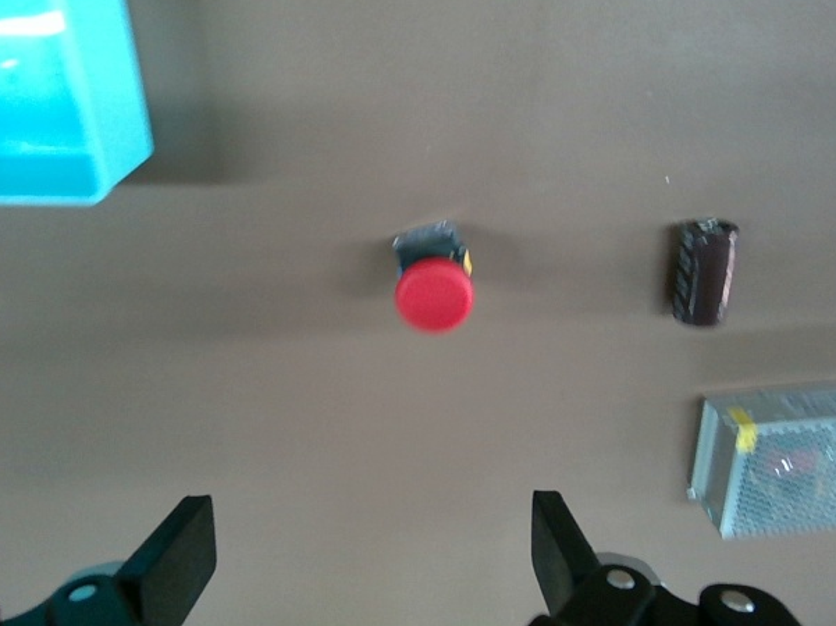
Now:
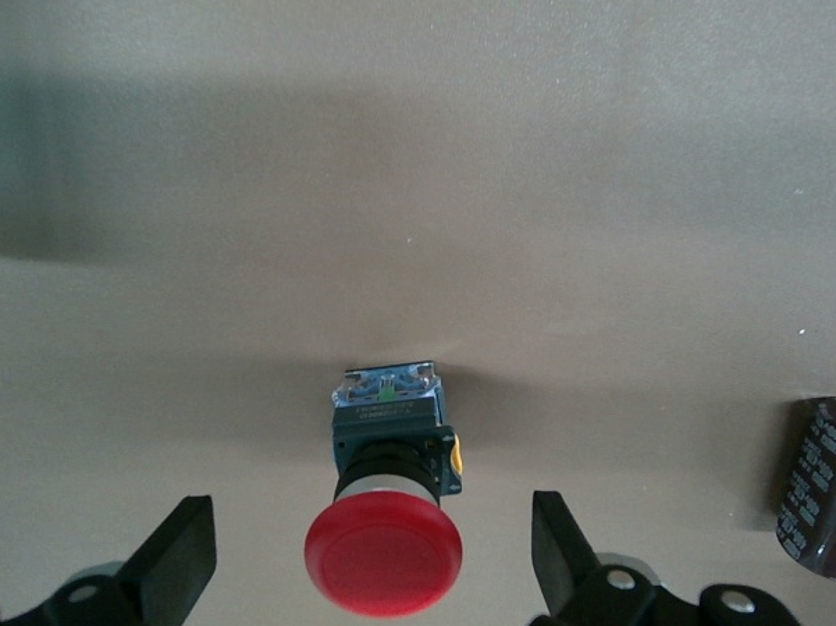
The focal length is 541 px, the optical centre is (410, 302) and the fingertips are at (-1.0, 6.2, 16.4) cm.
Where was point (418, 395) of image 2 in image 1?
[443, 232]
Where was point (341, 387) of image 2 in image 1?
[397, 238]
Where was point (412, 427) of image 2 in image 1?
[441, 245]
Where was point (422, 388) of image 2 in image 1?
[445, 230]
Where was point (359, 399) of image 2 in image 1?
[409, 240]
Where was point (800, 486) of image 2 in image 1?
[679, 276]
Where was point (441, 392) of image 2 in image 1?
[456, 231]
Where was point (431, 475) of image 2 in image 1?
[455, 263]
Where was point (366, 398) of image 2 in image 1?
[412, 239]
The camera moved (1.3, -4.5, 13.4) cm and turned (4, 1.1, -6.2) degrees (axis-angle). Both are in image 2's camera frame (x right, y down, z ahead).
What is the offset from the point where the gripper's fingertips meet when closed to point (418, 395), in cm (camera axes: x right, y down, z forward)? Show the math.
In image 1: (443, 232)
Lens distortion: small
With the camera's turn undone = (443, 232) rotated by (-4, -1.1, 6.2) degrees = (438, 273)
Parallax in y = 273 - 395 = -122 px
Pixels from centre = 273 - 302 = -29 px
Depth = (focal length * move down - pixels from centre * move ahead) / parallax = (541 * (-4.5) - (-29) * 13.4) / (-122) = (-2434.5 - (-388.6)) / (-122) = -2045.9 / (-122) = 16.8 cm
Right of the camera = (x - centre x) * depth / focal length = (418 - 410) * 16.8 / 541 = 0.2 cm
Down from the camera = (y - centre y) * depth / focal length = (395 - 302) * 16.8 / 541 = 2.9 cm
Offset = (right, down, depth) - fingertips = (0.2, 2.9, 16.8) - (-1.0, 6.2, 16.4) = (1.2, -3.3, 0.4) cm
Between the fingers? no
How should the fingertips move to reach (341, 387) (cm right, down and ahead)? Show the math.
In image 1: (397, 238)
Lens distortion: small
With the camera's turn undone = (397, 238) rotated by (-4, -1.1, 6.2) degrees = (392, 274)
Parallax in y = 274 - 387 = -113 px
Pixels from centre = 274 - 302 = -28 px
Depth = (focal length * move down - pixels from centre * move ahead) / parallax = (541 * (-4.5) - (-28) * 13.4) / (-113) = (-2434.5 - (-375.2)) / (-113) = -2059.3 / (-113) = 18.2 cm
Right of the camera = (x - centre x) * depth / focal length = (341 - 410) * 18.2 / 541 = -2.3 cm
Down from the camera = (y - centre y) * depth / focal length = (387 - 302) * 18.2 / 541 = 2.9 cm
Offset = (right, down, depth) - fingertips = (-2.3, 2.9, 18.2) - (-1.0, 6.2, 16.4) = (-1.3, -3.3, 1.8) cm
Between the fingers? no
